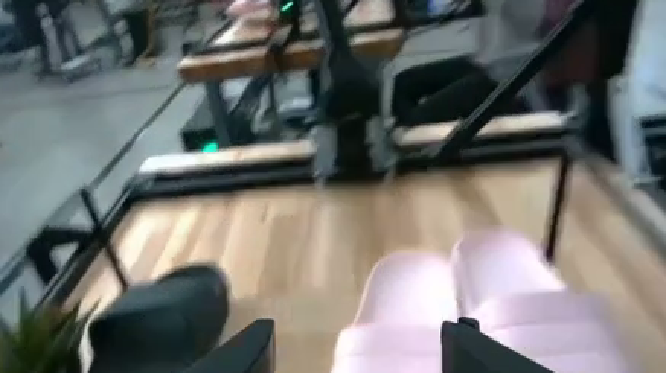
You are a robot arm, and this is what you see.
the pink slide @ column 549, row 321 distance from lens = 32.5 cm.
the pink slide @ column 549, row 321 side relative to gripper (left/right) = Right.
